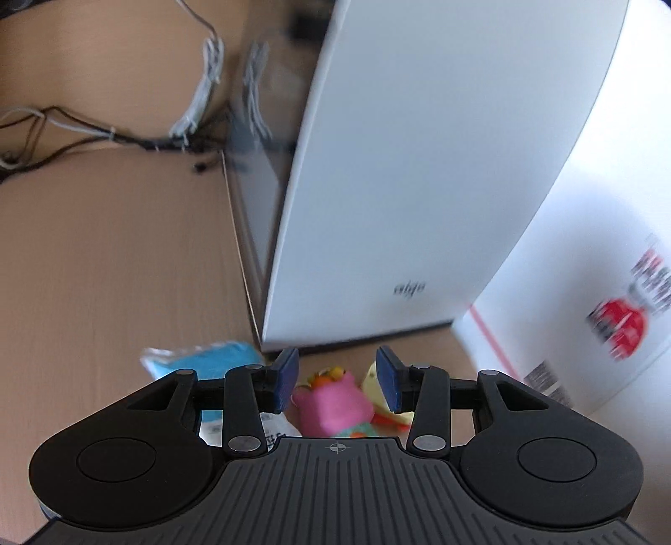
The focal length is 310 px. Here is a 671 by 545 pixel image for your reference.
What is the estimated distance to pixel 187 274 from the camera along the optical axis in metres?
0.28

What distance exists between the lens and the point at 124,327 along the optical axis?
21.4 centimetres

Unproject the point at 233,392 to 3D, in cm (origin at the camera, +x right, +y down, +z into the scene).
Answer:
(-3.1, 3.3, 8.1)

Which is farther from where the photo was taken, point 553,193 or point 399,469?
point 553,193

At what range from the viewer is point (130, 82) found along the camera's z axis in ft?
1.06

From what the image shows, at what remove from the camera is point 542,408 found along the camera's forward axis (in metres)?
0.07

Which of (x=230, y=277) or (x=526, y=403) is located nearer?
(x=526, y=403)

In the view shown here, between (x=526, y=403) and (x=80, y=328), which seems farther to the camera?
(x=80, y=328)

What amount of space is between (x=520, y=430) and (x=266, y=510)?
0.185 feet

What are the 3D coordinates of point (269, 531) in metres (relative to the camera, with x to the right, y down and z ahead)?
(-0.011, 0.039, 0.034)

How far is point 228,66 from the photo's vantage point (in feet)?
1.30

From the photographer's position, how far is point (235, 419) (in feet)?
0.22

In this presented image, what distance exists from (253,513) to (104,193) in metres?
0.45

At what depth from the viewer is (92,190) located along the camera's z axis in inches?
12.37

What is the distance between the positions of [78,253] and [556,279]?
0.44 m

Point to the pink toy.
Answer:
(331, 406)

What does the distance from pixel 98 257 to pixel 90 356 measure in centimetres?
12.1

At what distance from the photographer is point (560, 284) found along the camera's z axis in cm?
17.8
